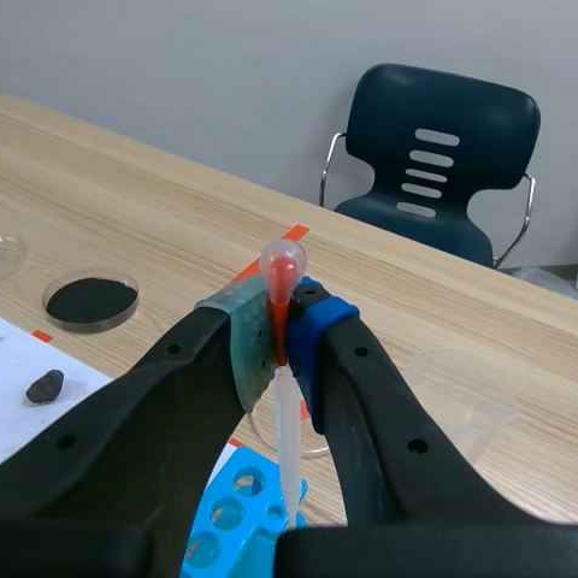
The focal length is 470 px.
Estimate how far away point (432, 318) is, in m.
0.533
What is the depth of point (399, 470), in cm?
6.0
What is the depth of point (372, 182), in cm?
139.8
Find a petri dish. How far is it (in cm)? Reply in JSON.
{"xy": [87, 300], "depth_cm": 47.0}
